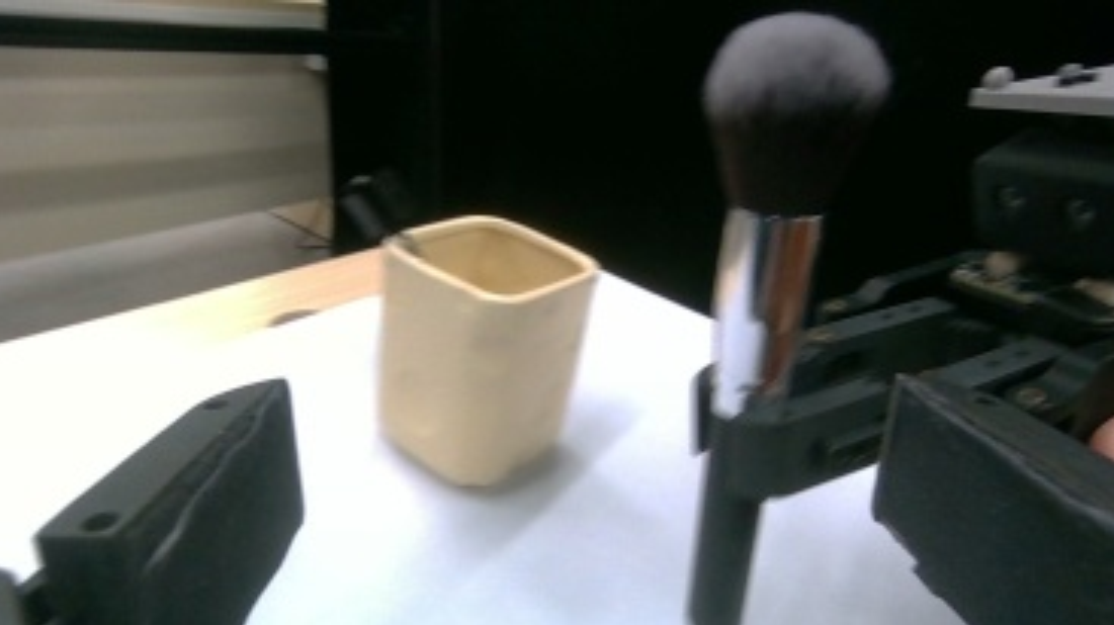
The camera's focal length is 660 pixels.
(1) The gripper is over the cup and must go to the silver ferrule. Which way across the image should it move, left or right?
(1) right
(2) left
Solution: 1
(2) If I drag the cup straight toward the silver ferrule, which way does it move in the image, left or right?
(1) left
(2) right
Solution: 2
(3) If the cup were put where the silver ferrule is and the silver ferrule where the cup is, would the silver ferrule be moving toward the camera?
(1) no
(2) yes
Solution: 1
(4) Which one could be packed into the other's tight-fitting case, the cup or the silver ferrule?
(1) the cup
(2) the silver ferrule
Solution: 2
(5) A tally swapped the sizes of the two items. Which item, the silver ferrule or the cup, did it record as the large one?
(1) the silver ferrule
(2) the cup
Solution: 1
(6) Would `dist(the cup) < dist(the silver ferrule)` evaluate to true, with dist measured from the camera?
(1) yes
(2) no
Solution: 2
